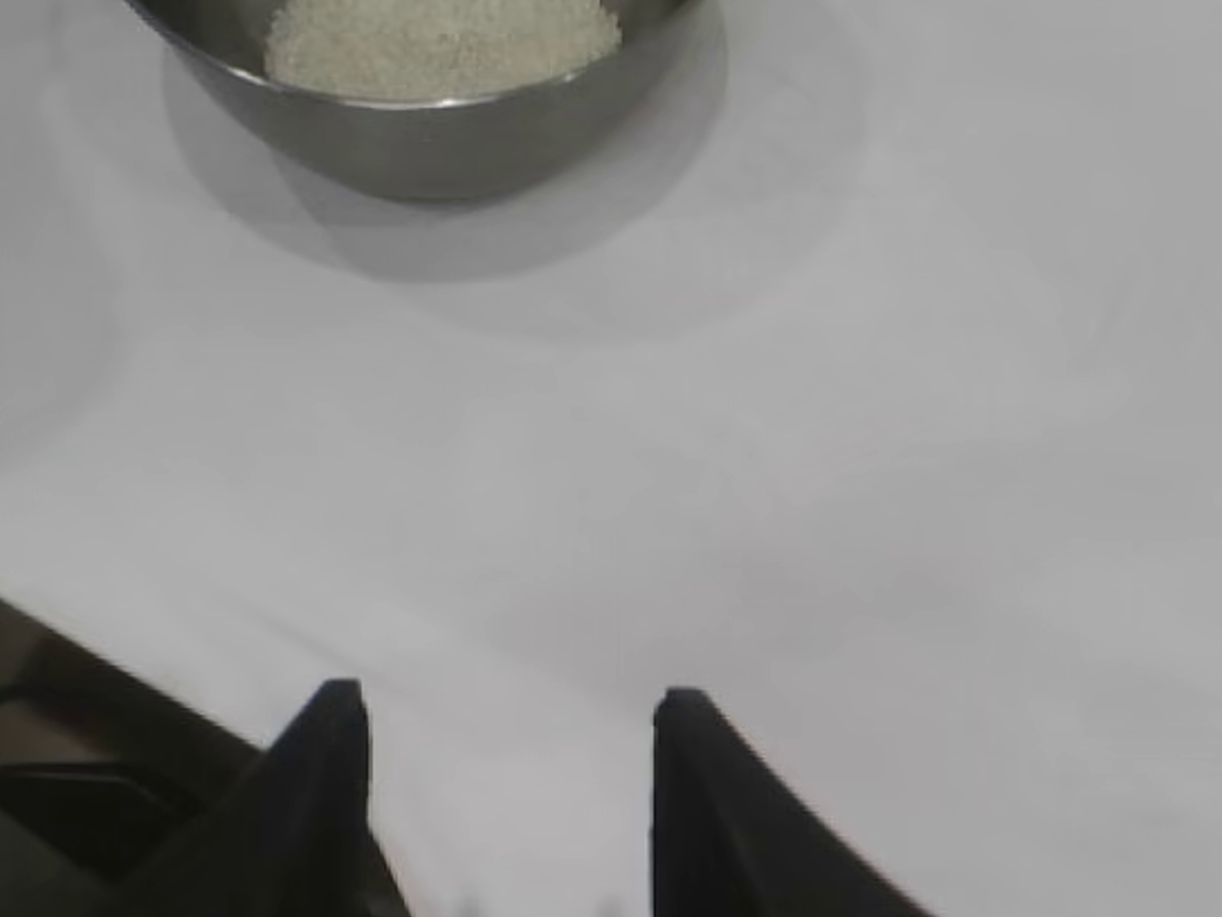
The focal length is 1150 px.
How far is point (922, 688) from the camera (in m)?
0.28
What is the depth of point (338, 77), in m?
0.35
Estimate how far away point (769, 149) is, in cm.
34.7
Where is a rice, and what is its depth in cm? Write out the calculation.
Pixel: (441, 25)
Endpoints: (268, 30), (621, 30)
Size in the image = 621 - 268 = 353 px
True size ≈ 10.8 cm
Distance from the camera = focal length × true size / size in the image = 1150 × 10.8 / 353 = 35.2 cm
